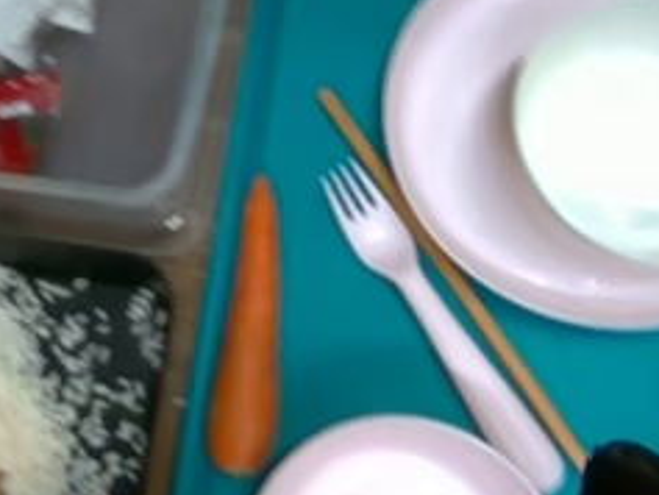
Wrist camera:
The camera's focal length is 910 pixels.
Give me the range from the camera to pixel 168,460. 40.3 cm
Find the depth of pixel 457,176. 43.0 cm
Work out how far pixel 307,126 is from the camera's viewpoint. 43.6 cm
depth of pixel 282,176 43.1 cm
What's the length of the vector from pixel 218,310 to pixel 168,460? 6.9 cm
